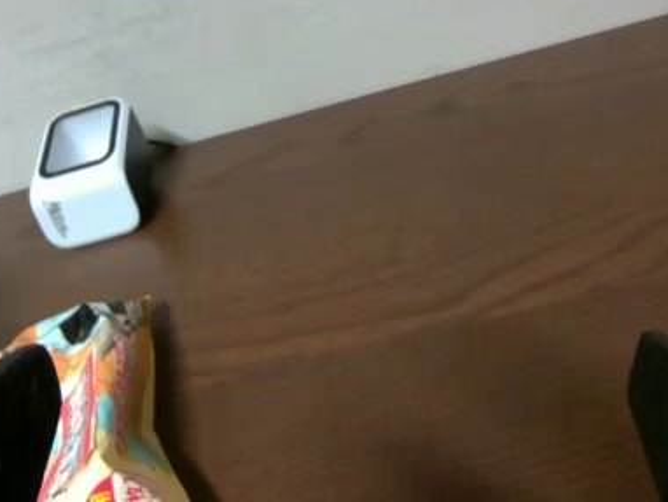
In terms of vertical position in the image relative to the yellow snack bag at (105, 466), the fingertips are further up.
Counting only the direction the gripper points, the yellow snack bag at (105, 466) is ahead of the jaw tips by 86 millimeters.
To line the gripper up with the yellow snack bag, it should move 91 millimeters left and 125 millimeters down.
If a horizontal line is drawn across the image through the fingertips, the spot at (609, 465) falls below it.
